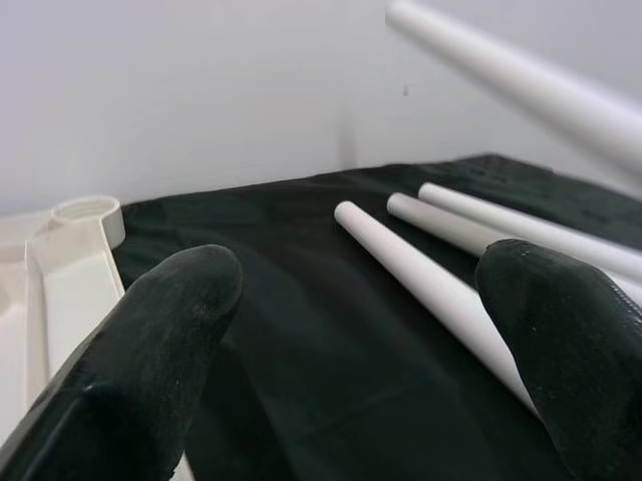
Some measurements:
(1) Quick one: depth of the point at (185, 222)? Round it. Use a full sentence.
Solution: The point at (185, 222) is at a depth of 16 in.
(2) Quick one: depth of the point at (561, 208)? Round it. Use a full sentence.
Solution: The point at (561, 208) is at a depth of 19 in.
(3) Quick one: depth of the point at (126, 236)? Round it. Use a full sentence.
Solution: The point at (126, 236) is at a depth of 15 in.
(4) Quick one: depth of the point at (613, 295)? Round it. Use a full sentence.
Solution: The point at (613, 295) is at a depth of 3 in.
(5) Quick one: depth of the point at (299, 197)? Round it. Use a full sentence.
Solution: The point at (299, 197) is at a depth of 19 in.
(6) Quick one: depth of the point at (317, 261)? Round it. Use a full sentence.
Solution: The point at (317, 261) is at a depth of 16 in.
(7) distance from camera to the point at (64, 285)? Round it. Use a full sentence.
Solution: The range from the camera to the point at (64, 285) is 14 in.
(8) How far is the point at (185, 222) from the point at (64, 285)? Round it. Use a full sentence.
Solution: The straight-line distance between the point at (185, 222) and the point at (64, 285) is 5 in.
